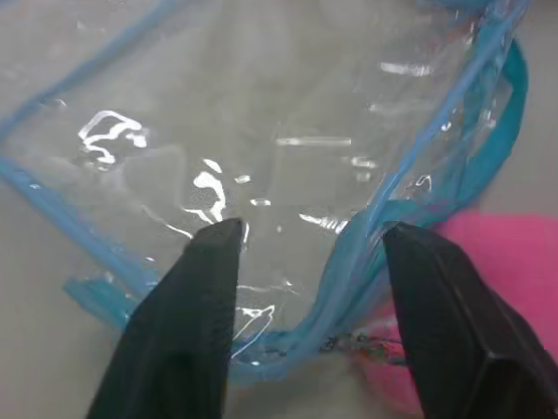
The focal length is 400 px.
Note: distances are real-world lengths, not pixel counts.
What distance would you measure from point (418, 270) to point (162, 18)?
20.6 cm

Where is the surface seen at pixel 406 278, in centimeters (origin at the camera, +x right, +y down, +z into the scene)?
(2.6, 1.4, 8.1)

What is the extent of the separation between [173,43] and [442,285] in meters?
0.19

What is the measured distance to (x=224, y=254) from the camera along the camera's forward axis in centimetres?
8.0

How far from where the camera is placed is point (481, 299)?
0.212ft

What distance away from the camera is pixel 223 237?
8.5 cm

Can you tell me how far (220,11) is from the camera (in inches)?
8.75

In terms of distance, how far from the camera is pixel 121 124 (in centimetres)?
17.7

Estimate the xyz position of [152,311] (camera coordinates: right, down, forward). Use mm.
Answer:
(-21, 17, 67)

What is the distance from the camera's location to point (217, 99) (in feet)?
0.61

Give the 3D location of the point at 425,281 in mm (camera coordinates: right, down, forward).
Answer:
(27, 14, 74)

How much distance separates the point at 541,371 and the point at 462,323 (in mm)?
12

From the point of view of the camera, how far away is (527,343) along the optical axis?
60 millimetres

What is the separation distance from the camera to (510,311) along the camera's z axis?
0.207 feet

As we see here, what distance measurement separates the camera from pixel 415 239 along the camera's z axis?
7.9 cm
